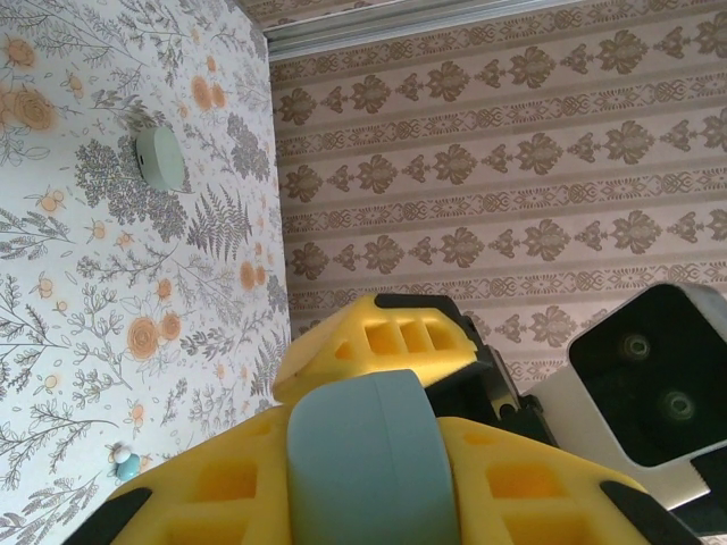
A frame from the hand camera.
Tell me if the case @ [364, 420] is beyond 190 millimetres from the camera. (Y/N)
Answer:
N
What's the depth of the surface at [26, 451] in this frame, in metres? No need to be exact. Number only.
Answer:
0.29
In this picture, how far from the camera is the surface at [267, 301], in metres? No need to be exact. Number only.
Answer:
0.67
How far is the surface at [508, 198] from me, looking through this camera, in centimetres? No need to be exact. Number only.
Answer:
73
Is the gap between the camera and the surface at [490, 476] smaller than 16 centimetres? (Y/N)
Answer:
Y
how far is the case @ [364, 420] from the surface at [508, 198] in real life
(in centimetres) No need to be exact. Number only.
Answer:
71
